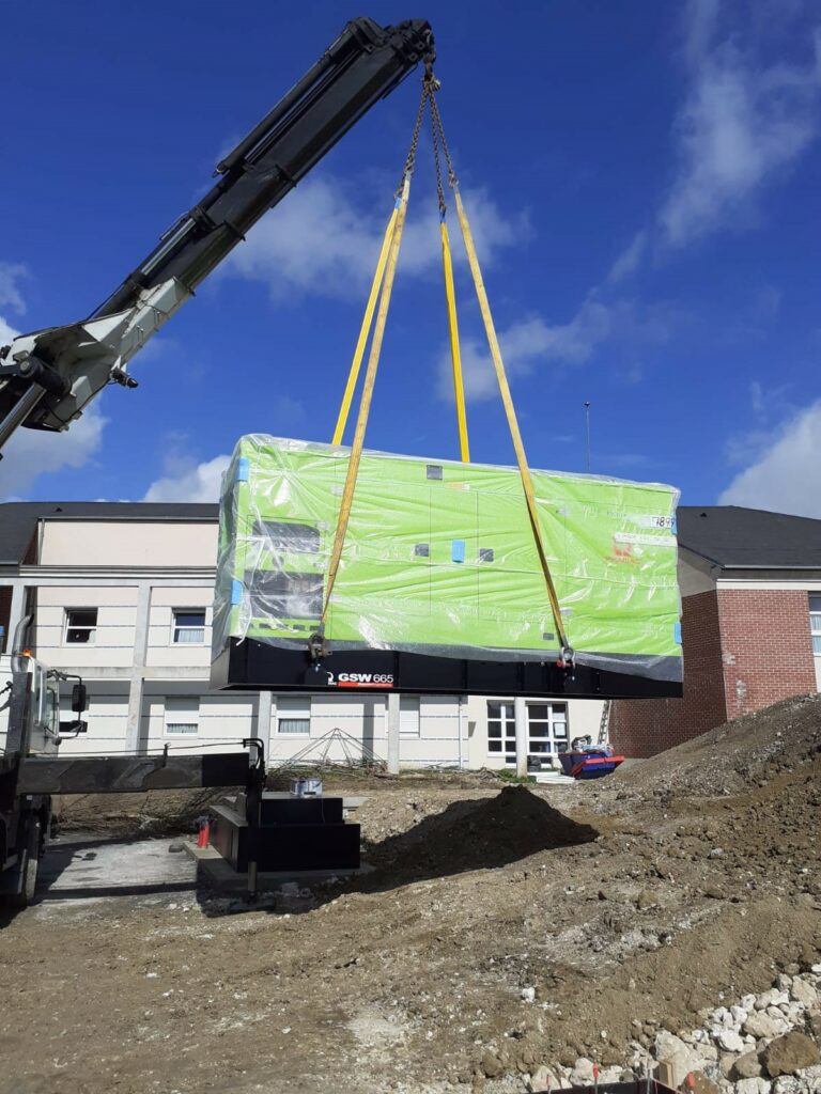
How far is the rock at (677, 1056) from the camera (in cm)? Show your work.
Opposite edges: (677, 1035), (677, 1088)
Real span ≈ 29.8 cm
Span in pixels = 1088 − 1035 = 53 px
Focal length ≈ 890 px
Distance from the camera = focal length × real span / span in pixels = 890 × 29.8 / 53 = 500.4 cm
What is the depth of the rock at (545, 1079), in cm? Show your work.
Opposite edges: (529, 1083), (559, 1083)
Real span ≈ 16.6 cm
Span in pixels = 559 − 529 = 30 px
Distance from the camera = focal length × real span / span in pixels = 890 × 16.6 / 30 = 492.5 cm
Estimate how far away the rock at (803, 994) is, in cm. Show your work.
Opposite edges: (806, 978), (806, 1008)
Real span ≈ 17.6 cm
Span in pixels = 1008 − 978 = 30 px
Distance from the camera = focal length × real span / span in pixels = 890 × 17.6 / 30 = 522.1 cm
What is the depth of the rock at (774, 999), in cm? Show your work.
Opposite edges: (756, 1002), (788, 995)
Real span ≈ 19.6 cm
Span in pixels = √((788 − 756)² + (1002 − 995)²) = 33 px
Distance from the camera = focal length × real span / span in pixels = 890 × 19.6 / 33 = 528.6 cm
